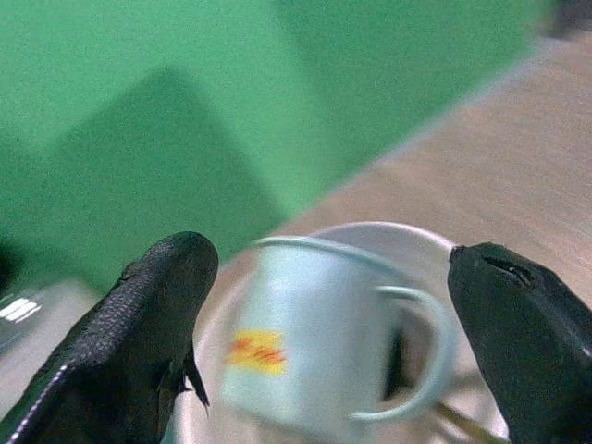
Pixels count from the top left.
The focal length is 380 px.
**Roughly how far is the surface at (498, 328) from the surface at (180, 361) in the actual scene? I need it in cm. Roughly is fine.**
7 cm.

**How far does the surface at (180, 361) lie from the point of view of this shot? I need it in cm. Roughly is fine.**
8 cm.

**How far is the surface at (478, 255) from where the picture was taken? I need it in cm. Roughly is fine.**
9 cm.

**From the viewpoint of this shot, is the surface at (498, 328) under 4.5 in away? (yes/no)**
Yes.

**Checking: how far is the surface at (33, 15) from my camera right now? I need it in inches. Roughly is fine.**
9 in.

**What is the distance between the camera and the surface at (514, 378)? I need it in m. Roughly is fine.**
0.07 m.

